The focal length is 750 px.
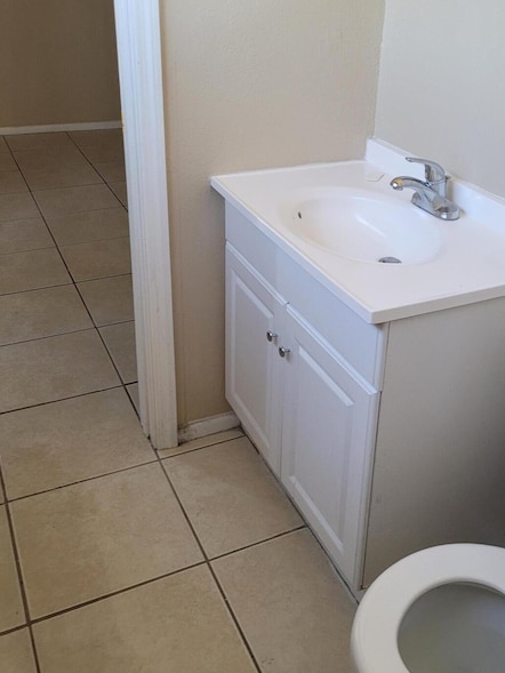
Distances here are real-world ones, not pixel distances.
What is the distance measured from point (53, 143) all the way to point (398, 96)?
3480mm

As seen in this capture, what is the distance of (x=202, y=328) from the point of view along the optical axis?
220 cm

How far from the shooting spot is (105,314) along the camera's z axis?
2.98 metres

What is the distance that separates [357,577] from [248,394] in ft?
2.03

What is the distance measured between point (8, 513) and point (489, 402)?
127cm

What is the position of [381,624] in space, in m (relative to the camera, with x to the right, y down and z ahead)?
(0.21, 0.48, 1.28)

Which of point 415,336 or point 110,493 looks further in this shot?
point 110,493

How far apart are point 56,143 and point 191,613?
3.88 meters

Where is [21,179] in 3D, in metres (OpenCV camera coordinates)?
(-1.31, -0.89, 4.29)

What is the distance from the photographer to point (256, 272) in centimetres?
190

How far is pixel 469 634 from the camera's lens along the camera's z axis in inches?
56.0

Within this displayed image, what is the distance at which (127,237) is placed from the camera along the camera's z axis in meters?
3.61

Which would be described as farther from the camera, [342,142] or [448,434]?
[342,142]

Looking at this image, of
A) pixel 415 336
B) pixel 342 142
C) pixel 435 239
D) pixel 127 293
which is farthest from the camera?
pixel 127 293

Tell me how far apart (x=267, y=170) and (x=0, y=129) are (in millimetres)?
3577

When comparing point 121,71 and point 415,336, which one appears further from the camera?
point 121,71

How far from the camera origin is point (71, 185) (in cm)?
423

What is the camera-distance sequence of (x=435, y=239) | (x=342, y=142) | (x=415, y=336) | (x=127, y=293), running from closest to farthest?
(x=415, y=336), (x=435, y=239), (x=342, y=142), (x=127, y=293)

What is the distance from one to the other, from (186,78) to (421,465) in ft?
3.54

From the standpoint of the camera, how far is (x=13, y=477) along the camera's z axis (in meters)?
2.17

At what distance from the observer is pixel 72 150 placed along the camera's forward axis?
481 centimetres

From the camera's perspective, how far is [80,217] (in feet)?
12.5

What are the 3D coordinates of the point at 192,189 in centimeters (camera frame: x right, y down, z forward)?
(-16, -39, 199)
